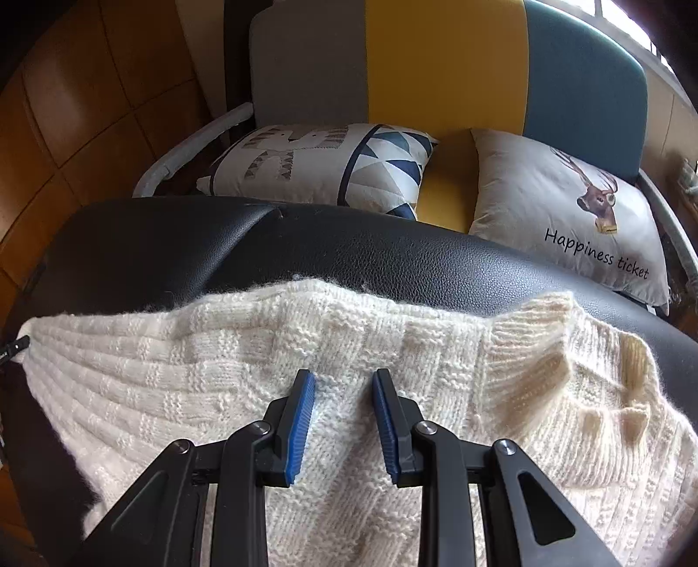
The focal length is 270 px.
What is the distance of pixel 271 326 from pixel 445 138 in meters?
0.631

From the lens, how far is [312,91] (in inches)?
21.52

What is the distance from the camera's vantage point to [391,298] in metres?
0.160

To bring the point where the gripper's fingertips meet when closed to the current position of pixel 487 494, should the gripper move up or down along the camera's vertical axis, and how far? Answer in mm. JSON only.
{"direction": "down", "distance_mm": 21}

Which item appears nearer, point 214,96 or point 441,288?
point 441,288

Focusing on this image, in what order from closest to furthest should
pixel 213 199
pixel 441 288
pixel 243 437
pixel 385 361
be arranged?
pixel 243 437, pixel 385 361, pixel 441 288, pixel 213 199

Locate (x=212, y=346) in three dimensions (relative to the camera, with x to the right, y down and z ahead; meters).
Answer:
(-0.071, 0.023, 0.133)

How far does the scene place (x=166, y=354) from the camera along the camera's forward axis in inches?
5.36

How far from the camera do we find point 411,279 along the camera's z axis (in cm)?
16.6

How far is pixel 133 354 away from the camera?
0.139 meters

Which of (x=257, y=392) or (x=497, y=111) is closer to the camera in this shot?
(x=257, y=392)

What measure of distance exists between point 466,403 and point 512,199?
1.342ft

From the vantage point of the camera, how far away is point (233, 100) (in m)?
0.665

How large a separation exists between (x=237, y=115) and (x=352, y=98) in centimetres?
35.4

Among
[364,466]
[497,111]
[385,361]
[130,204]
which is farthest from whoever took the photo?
[497,111]

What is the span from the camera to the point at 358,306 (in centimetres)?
13.2

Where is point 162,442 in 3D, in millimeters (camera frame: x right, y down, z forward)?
(-96, 74, 105)

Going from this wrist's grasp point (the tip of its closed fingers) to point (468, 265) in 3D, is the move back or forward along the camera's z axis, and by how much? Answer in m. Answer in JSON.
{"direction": "forward", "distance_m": 0.040}

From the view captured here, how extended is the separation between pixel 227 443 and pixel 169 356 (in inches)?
3.86

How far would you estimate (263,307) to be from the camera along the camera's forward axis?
0.444 feet

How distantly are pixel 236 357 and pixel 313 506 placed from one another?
8.2 cm

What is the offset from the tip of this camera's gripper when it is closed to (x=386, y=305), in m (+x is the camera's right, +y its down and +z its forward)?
(0.021, -0.036, 0.005)

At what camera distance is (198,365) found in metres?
0.129

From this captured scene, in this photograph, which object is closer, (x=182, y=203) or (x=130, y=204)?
(x=182, y=203)

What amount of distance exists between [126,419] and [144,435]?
0.072 feet

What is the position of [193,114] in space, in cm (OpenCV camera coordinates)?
(-71.4, -90.9, 89.2)

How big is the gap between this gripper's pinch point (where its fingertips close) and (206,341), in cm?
7.9
